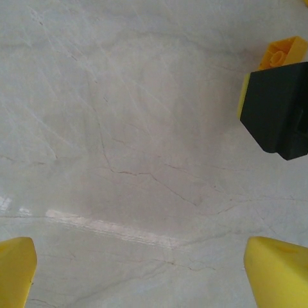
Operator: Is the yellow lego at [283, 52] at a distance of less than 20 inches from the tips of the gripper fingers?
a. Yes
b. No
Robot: a. Yes
